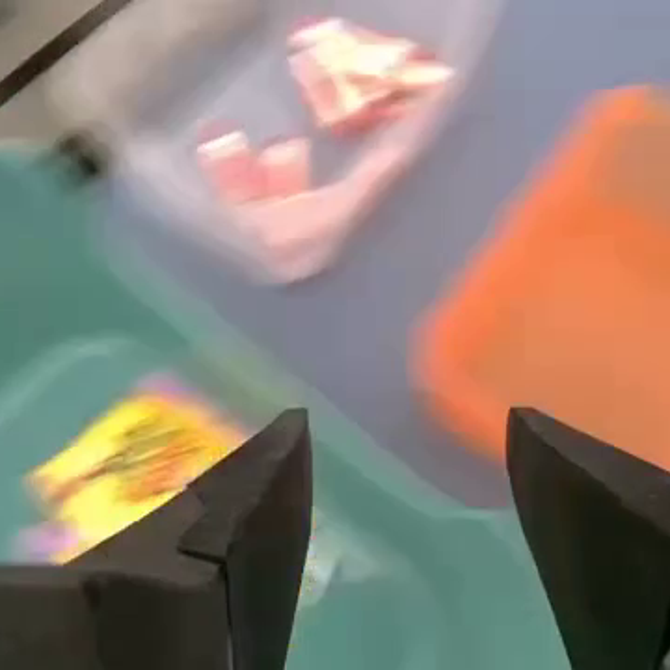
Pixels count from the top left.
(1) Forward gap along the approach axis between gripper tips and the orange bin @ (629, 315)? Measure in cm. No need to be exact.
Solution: 20cm
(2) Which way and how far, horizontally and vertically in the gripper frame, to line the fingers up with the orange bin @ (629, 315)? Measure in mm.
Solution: 132mm right, then 38mm down
